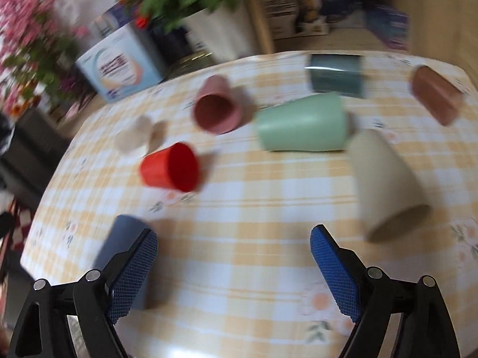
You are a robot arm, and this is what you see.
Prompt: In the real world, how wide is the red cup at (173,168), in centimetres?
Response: 5.4 cm

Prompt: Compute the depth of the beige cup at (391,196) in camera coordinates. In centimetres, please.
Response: 13.3 cm

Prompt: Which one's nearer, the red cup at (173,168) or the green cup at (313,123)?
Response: the green cup

